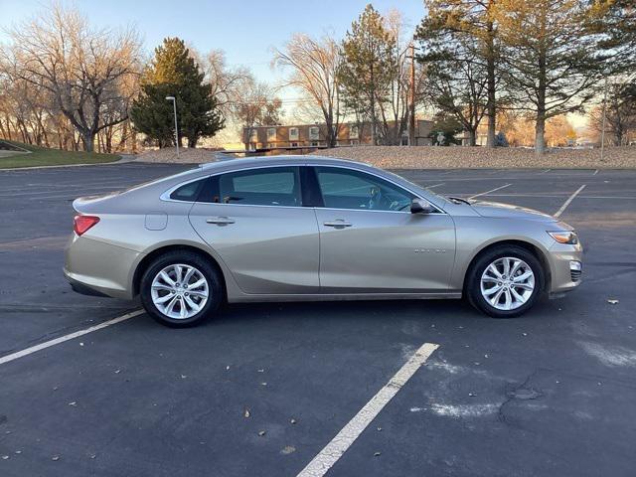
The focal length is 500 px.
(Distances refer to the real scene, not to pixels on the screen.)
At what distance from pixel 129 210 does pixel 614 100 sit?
113ft

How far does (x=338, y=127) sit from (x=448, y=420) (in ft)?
176

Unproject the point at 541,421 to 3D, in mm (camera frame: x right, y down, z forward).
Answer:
(1348, 1108, 3039)

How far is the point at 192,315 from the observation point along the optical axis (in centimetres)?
467

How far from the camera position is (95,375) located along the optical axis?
3.76m

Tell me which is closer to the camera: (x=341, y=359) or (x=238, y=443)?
(x=238, y=443)

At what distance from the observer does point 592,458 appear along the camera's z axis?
2668 mm

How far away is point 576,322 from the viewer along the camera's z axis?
15.3ft

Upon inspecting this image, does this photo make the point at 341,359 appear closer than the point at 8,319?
Yes

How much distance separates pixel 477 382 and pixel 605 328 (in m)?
1.75

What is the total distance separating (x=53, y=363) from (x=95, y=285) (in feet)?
2.79

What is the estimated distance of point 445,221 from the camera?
183 inches

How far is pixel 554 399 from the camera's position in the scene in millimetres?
3283

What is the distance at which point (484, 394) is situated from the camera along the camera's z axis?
337cm

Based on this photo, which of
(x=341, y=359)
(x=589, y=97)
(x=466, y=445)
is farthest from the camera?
(x=589, y=97)

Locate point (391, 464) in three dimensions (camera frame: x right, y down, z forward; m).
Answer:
(0.39, 1.19, 2.65)

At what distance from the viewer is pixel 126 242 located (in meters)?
4.53

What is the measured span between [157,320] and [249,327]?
861mm

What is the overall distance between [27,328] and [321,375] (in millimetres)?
2950

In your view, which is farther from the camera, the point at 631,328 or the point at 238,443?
the point at 631,328

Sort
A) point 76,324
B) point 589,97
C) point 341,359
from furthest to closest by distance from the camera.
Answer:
point 589,97 > point 76,324 > point 341,359

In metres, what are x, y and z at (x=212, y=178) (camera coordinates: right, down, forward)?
(-1.00, -0.57, 4.77)

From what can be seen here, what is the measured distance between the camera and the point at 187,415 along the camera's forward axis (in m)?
3.18
